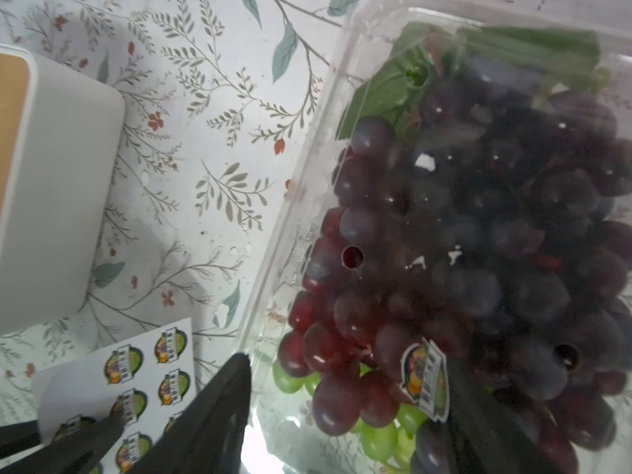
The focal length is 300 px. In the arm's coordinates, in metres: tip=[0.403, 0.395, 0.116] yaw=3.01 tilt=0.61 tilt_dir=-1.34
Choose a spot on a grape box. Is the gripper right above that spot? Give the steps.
Grape box: at (519, 220)
Going straight down, the gripper lands at: (361, 345)
Offset right in the picture ~ 0.057 m
Offset up in the picture ~ 0.046 m
Picture right, in the arm's axes = (cos(yaw), sin(yaw)) = (cos(3.01), sin(3.01)) = (-0.991, 0.131)
Picture up, in the arm's axes = (-sin(yaw), cos(yaw)) = (-0.131, -0.991)
Move = offset right * picture right + offset up * picture up = 0.057 * (-0.991, 0.131) + 0.046 * (-0.131, -0.991) = (-0.063, -0.038) m
Target = tip + move = (0.403, 0.395) + (-0.063, -0.038) = (0.340, 0.357) m
Distance to move = sqrt((-0.063)**2 + (-0.038)**2) = 0.074 m
Lined up (within 0.02 m)? 0.074 >= 0.02, so no
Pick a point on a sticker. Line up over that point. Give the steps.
Sticker: at (424, 378)
Going straight down, the gripper lands at: (361, 345)
Offset right in the picture ~ 0.025 m
Offset up in the picture ~ -0.006 m
Picture right, in the arm's axes = (cos(yaw), sin(yaw)) = (cos(3.01), sin(3.01)) = (-0.991, 0.131)
Picture up, in the arm's axes = (-sin(yaw), cos(yaw)) = (-0.131, -0.991)
Move = offset right * picture right + offset up * picture up = 0.025 * (-0.991, 0.131) + (-0.006) * (-0.131, -0.991) = (-0.024, 0.009) m
Target = tip + move = (0.403, 0.395) + (-0.024, 0.009) = (0.379, 0.404) m
Distance to move = sqrt((-0.024)**2 + 0.009**2) = 0.026 m
Lined up before the move (within 0.02 m)? 0.026 >= 0.02, so no
